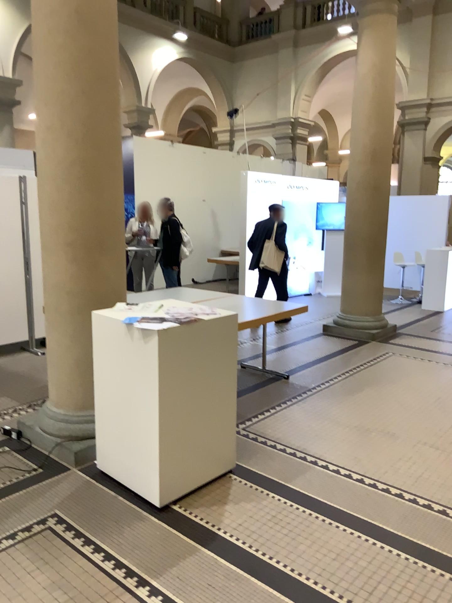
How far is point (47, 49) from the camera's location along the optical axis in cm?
294

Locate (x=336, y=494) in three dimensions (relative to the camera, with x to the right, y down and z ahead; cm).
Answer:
(62, 110, 283)

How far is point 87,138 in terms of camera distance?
9.91ft

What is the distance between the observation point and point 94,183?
3096mm

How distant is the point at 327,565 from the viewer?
2.26 metres

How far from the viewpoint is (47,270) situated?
10.6ft

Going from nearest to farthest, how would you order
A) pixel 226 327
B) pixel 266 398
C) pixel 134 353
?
1. pixel 134 353
2. pixel 226 327
3. pixel 266 398

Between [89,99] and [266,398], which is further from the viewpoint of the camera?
[266,398]

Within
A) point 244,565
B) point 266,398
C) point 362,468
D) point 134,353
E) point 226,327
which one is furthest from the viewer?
point 266,398

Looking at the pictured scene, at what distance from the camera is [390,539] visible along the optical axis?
2.45 m

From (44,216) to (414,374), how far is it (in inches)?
142

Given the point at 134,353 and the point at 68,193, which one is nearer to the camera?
the point at 134,353

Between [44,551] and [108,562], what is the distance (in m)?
0.33

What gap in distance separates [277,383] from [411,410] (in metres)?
1.18

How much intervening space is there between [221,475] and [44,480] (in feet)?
3.40

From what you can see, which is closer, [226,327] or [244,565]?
[244,565]

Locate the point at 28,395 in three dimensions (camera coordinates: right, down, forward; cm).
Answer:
(-164, 79, 415)

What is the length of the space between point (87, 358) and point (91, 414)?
383mm

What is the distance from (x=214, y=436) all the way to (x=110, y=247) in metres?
1.37

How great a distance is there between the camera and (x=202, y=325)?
2.72 meters

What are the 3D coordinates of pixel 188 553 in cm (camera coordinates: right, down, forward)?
(-18, 118, 233)

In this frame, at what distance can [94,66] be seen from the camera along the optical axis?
300 centimetres

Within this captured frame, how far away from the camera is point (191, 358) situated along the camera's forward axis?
2.69m
